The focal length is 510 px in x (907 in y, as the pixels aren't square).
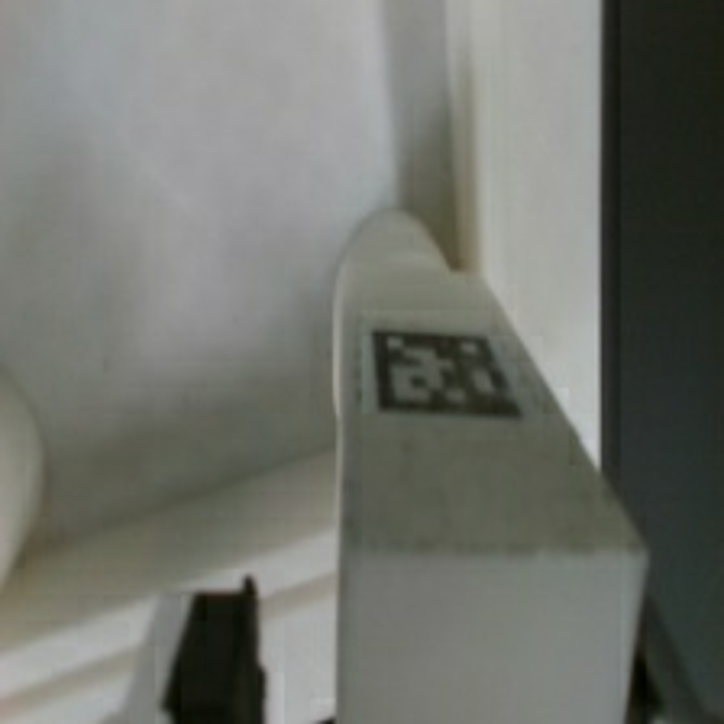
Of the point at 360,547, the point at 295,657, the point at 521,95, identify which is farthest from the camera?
the point at 295,657

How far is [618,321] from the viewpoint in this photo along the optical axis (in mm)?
150

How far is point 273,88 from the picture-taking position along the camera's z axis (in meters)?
0.128

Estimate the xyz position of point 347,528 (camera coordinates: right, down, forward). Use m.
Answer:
(-0.002, 0.010, 0.053)

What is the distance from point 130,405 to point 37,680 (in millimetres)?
43

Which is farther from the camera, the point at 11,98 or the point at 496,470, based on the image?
the point at 11,98

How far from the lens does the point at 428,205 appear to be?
136mm

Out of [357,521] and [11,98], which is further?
[11,98]

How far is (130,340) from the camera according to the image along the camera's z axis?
13.7 centimetres

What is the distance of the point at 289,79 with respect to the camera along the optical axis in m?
0.128

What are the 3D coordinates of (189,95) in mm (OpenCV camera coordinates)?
(-44, -36, 126)

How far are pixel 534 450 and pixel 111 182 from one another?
0.366ft

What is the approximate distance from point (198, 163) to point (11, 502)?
66 millimetres

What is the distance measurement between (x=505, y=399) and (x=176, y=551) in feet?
0.310

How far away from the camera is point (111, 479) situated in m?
0.144

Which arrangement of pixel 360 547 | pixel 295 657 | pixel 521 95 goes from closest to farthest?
pixel 360 547
pixel 521 95
pixel 295 657

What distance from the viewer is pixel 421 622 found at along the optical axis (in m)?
0.053

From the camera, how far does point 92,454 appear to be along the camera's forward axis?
0.142 metres

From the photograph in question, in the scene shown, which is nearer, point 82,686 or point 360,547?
point 360,547

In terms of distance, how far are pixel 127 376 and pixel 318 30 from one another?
73 mm

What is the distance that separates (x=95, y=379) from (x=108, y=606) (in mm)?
35

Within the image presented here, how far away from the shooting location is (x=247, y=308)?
0.452 ft

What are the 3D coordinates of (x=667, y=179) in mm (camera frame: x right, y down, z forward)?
(83, -28, 143)
